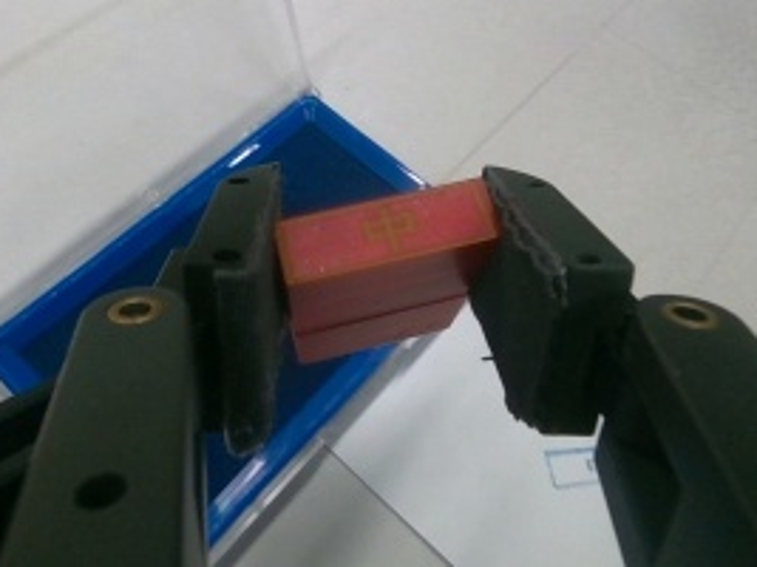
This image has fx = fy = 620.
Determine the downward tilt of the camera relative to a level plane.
About 62 deg

